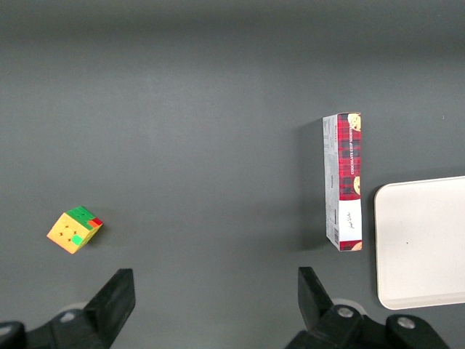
Sweeping sideways from the photo's centre, which direction gets you to the pale beige tray @ (x=418, y=214) before you hit the edge, right or left? right
Swinging the camera to the left, is the pale beige tray @ (x=418, y=214) lost from view earlier or later than the middle of the current shot? earlier
